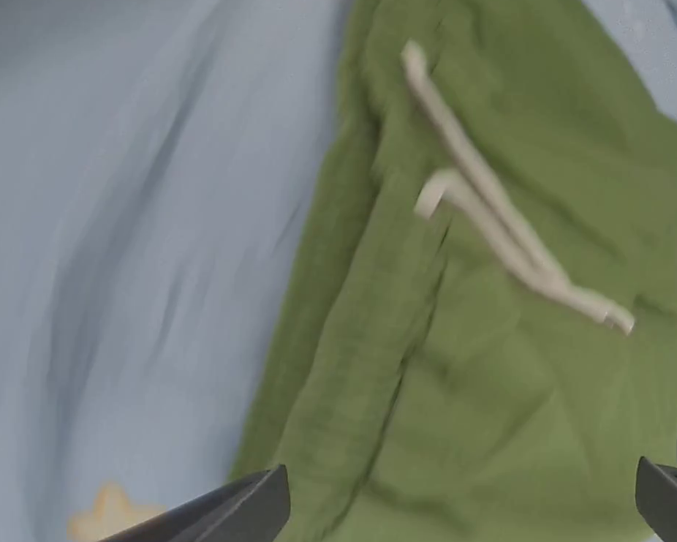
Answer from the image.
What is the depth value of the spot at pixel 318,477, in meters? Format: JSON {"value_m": 0.114}
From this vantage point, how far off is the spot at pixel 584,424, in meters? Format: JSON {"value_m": 0.206}
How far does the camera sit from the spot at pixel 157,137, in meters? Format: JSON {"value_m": 0.127}
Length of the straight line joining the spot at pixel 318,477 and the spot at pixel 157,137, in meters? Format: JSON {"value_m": 0.122}
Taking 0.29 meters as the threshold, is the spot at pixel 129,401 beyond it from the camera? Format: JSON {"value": false}
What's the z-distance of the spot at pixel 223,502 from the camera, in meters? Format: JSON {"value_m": 0.076}
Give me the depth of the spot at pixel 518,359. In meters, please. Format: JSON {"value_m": 0.148}
